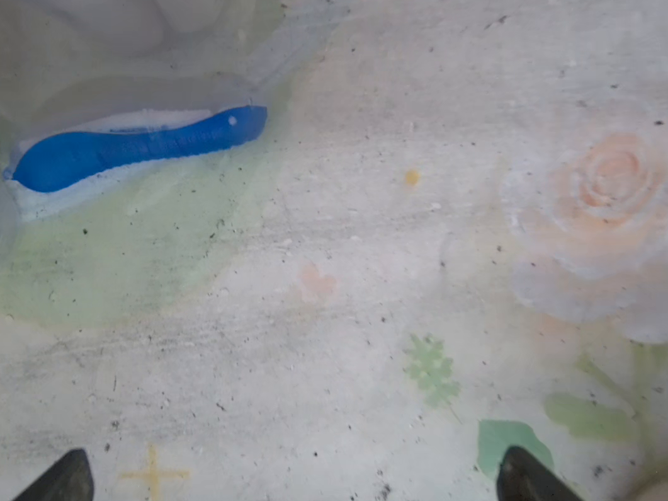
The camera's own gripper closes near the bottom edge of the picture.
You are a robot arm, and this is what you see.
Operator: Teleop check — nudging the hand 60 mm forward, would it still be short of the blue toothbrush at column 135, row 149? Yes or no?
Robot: Yes
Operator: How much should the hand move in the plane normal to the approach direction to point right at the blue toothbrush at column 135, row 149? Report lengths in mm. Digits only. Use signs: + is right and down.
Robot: -66, -40
